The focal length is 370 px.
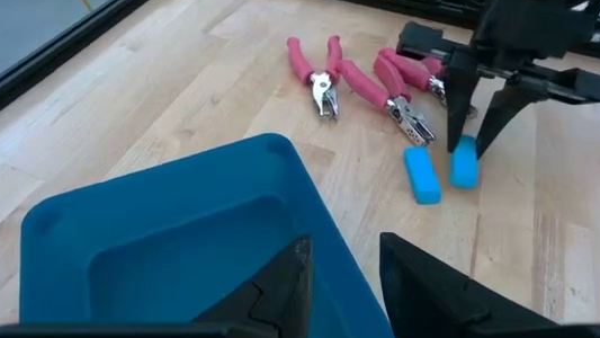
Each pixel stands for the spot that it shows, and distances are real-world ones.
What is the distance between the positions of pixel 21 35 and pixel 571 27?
2166 millimetres

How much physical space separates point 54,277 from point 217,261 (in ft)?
0.353

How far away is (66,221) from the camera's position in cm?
25.8

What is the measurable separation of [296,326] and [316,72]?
37.3 centimetres

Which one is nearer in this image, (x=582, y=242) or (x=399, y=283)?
(x=399, y=283)

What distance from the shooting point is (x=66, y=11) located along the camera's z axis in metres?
1.908

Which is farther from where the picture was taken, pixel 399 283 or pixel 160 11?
pixel 160 11

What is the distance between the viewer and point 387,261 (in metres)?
0.092

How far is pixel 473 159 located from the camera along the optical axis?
1.077ft

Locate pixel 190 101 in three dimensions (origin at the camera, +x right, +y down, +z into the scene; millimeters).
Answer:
(-119, -73, 405)

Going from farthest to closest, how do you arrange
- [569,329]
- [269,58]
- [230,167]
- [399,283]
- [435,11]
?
[435,11], [269,58], [230,167], [399,283], [569,329]

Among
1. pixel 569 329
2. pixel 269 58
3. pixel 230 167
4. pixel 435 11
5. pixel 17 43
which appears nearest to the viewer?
pixel 569 329

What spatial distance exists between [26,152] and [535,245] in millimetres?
473

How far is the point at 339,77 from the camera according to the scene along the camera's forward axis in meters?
0.428

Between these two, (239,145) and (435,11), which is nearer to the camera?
(239,145)

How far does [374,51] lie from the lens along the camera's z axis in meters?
0.466

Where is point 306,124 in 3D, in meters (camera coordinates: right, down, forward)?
(0.007, -0.046, 0.383)

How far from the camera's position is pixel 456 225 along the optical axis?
1.011 feet

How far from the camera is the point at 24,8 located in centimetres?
172.5

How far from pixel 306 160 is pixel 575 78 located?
241 mm

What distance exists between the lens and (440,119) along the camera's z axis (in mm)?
389

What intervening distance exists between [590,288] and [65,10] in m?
2.340

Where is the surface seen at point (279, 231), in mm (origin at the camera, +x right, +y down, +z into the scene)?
(-17, 52, 304)
